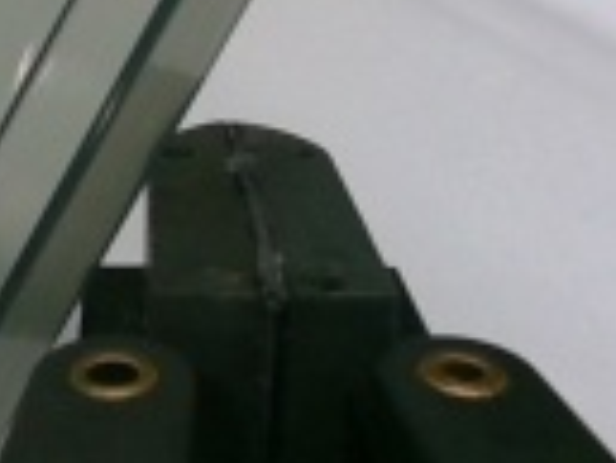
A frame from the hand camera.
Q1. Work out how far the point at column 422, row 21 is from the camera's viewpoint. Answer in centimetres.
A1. 20.0 centimetres from the camera.

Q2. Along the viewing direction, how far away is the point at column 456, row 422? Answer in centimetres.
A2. Around 7.0 centimetres.

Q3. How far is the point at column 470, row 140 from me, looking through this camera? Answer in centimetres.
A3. I'd estimate 18.7 centimetres.

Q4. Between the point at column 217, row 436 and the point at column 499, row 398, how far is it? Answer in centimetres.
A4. Best guess: 2.1 centimetres.

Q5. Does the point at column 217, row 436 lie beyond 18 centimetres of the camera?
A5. nope

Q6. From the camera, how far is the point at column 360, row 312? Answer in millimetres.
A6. Roughly 80 millimetres from the viewpoint.

